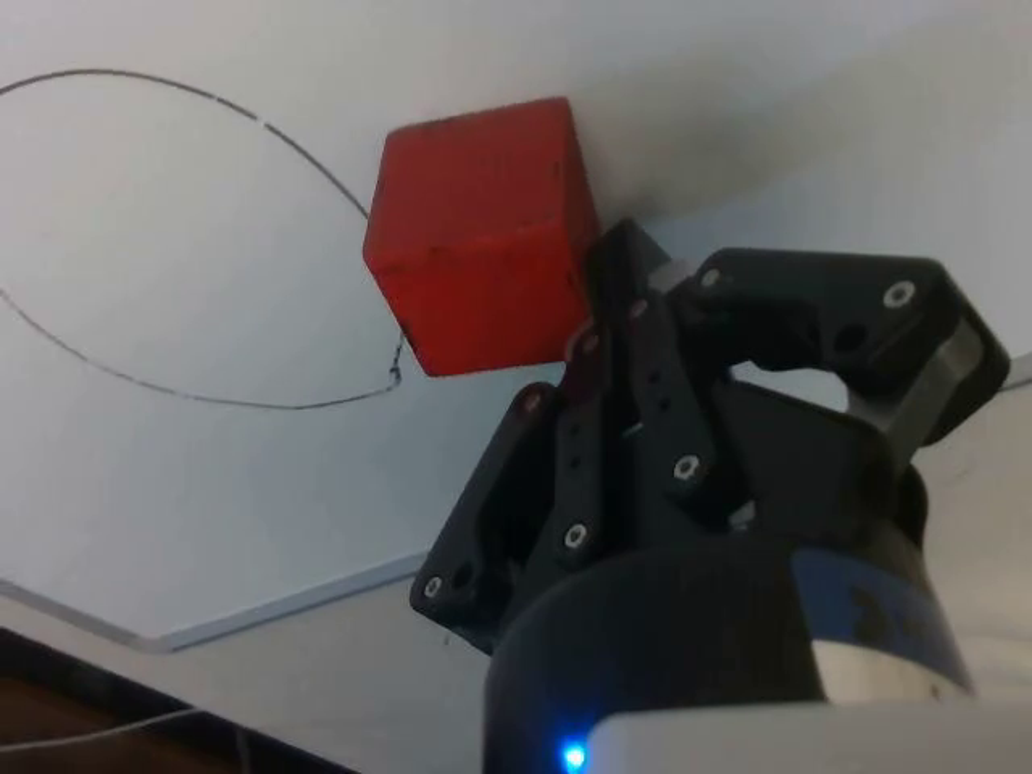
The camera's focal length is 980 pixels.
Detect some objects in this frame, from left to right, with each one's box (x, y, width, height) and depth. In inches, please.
- whiteboard: [0, 0, 1032, 648], 15.1 in
- red cube: [363, 98, 235, 278], 8.5 in

